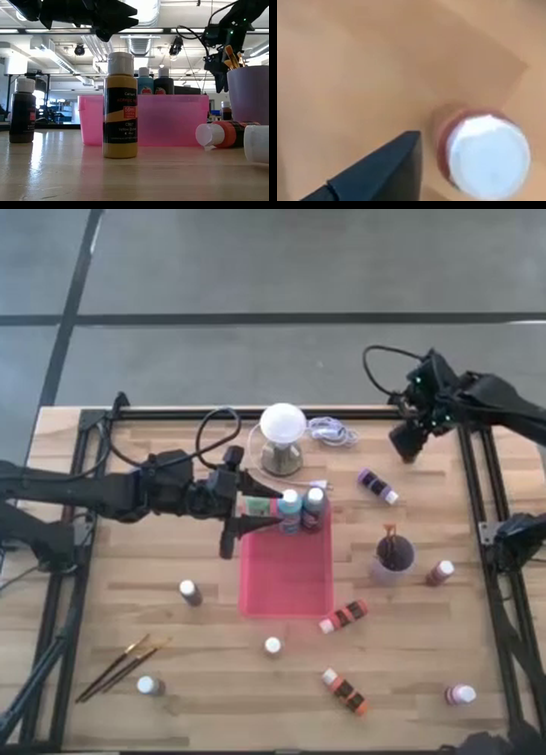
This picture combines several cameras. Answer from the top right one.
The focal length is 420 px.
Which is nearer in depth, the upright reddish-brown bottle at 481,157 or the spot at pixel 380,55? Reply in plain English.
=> Comparing how far the upright reddish-brown bottle at 481,157 and the spot at pixel 380,55 are from the camera, the nearer is the upright reddish-brown bottle at 481,157.
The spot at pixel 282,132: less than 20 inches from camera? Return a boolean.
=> true
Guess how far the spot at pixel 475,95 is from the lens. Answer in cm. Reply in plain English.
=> The distance from the camera to the spot at pixel 475,95 is 23.4 centimetres.
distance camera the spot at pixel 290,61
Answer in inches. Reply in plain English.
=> The spot at pixel 290,61 lies at roughly 9.2 inches from the camera.
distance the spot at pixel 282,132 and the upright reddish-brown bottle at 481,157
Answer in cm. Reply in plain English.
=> The direct distance between the spot at pixel 282,132 and the upright reddish-brown bottle at 481,157 works out to 13.2 centimetres.
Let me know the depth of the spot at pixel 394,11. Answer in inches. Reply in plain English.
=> The spot at pixel 394,11 has a depth from the camera of 9.2 inches.
